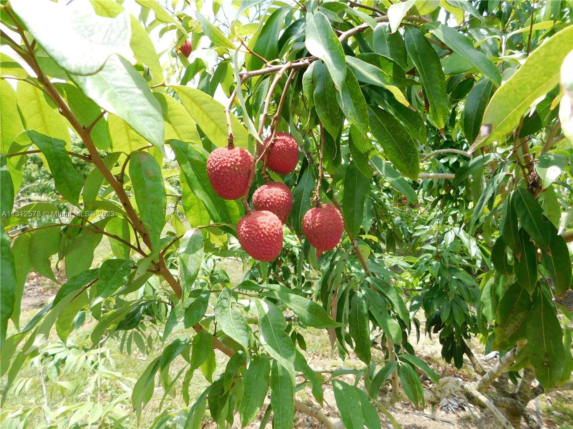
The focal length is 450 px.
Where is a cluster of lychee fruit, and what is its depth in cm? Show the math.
Location: (270, 199)
Opposite edges: (218, 147), (326, 250)
Size in the image = sqrt((326 - 218)**2 + (250 - 147)**2) = 149 px
Actual size ~ 10.9 cm
Depth = focal length * actual size / size in the image = 450 * 10.9 / 149 = 32.9 cm
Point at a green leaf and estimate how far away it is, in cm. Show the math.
Location: (149, 194)
Opposite edges: (140, 150), (157, 253)
Size in the image = sqrt((157 - 140)**2 + (253 - 150)**2) = 104 px
Actual size ~ 7.2 cm
Depth = focal length * actual size / size in the image = 450 * 7.2 / 104 = 31.2 cm
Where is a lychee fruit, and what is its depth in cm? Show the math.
Location: (229, 171)
Opposite edges: (227, 146), (229, 199)
Size in the image = sqrt((229 - 227)**2 + (199 - 146)**2) = 53 px
Actual size ~ 3.7 cm
Depth = focal length * actual size / size in the image = 450 * 3.7 / 53 = 31.4 cm
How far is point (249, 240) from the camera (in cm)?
31.7
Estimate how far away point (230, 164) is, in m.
0.309
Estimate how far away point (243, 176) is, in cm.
31.4
